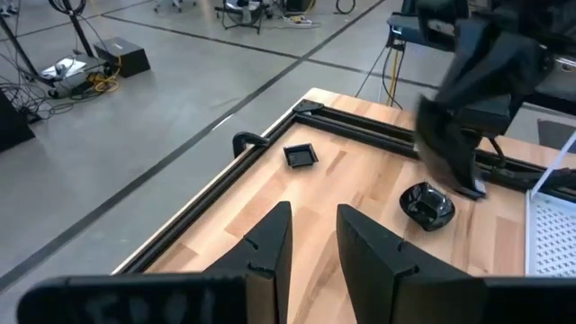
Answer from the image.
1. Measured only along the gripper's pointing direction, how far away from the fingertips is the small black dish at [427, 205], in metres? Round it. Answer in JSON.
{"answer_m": 0.34}
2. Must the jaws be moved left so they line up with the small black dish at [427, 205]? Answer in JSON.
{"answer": false}
